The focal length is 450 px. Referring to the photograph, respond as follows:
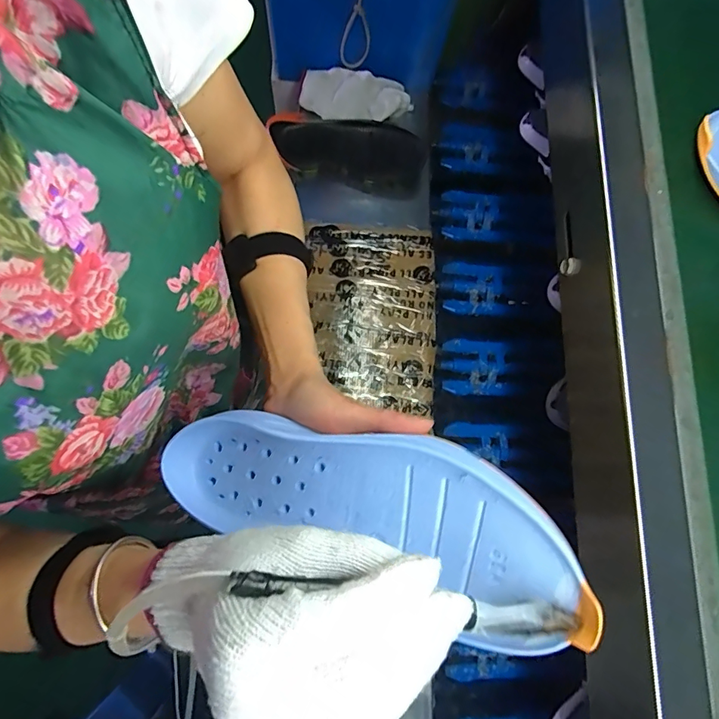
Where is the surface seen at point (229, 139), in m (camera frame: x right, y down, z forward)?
(-0.101, -0.170, 0.344)

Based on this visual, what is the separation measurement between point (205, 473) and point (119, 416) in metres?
0.100

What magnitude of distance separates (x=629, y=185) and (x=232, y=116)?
0.323m

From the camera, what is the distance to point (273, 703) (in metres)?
0.171

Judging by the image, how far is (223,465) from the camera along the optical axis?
33.2cm

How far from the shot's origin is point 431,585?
0.196 metres

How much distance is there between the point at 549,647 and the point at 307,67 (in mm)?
873

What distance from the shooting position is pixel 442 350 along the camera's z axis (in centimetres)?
74.7

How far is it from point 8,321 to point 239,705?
176 millimetres

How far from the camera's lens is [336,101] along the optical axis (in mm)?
746

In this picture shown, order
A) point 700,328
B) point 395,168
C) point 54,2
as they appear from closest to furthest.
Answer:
point 54,2 < point 700,328 < point 395,168

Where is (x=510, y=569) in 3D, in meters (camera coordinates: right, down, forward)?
(0.082, 0.114, 0.242)

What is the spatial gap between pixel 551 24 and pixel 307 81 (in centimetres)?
40.4

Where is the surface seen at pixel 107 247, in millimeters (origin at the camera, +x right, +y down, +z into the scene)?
(-115, -51, 203)

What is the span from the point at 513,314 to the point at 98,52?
2.259 ft

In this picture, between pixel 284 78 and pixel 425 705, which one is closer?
pixel 425 705

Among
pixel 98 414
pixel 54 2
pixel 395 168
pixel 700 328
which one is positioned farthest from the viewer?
pixel 395 168

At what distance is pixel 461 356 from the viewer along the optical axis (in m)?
0.746

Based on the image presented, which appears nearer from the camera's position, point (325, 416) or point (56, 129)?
point (56, 129)

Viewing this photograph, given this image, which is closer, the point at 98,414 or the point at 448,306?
the point at 98,414

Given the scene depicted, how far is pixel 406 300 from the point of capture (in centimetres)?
72.0

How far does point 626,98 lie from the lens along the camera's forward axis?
1.258 ft

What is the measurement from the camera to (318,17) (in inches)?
27.84
